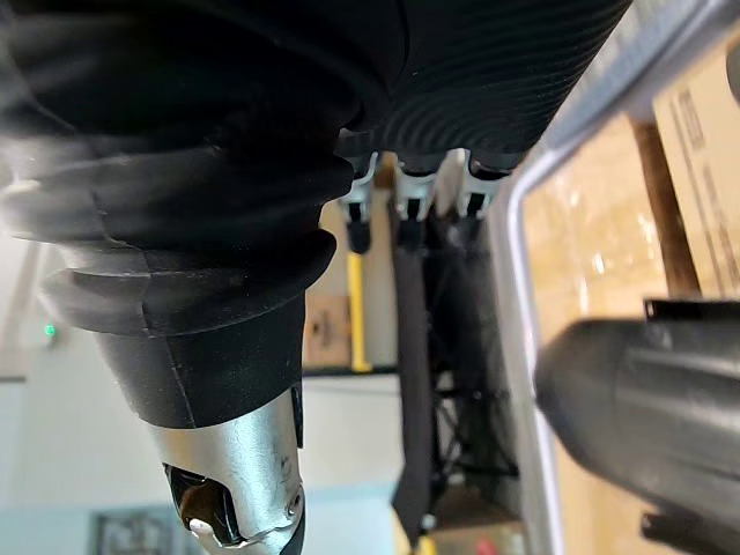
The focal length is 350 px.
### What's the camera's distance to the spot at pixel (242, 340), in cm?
Approximately 7.3 centimetres.

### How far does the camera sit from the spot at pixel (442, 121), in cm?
Somewhere near 8.4 centimetres.

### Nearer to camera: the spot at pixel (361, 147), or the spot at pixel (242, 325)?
The spot at pixel (242, 325).

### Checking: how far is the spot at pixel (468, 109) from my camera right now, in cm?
Somewhere near 8.0 centimetres.

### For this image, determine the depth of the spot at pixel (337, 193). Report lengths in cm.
Roughly 7.2 centimetres from the viewpoint.

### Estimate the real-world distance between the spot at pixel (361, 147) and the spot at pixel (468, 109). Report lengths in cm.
I get 2.9 centimetres.

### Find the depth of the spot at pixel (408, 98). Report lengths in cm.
Looks like 7.3 centimetres.

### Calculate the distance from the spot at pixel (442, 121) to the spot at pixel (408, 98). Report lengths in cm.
~1.4 centimetres

